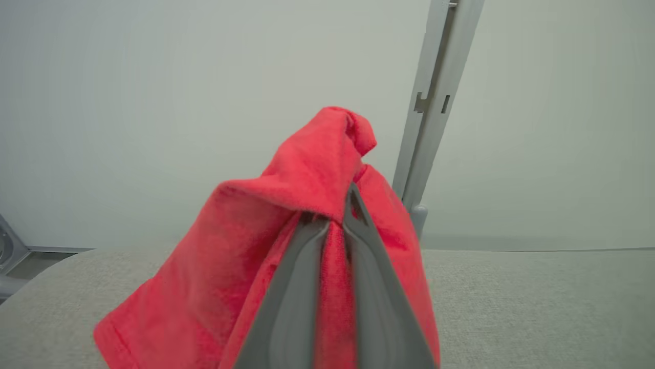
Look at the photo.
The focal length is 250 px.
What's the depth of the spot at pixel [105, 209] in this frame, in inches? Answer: 22.9 inches
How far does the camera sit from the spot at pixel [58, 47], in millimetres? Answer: 397 millimetres
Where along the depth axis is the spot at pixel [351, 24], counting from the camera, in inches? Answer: 15.3 inches
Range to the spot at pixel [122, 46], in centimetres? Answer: 40.1 centimetres
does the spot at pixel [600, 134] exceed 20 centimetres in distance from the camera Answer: yes
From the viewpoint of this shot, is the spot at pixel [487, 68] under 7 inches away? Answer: no
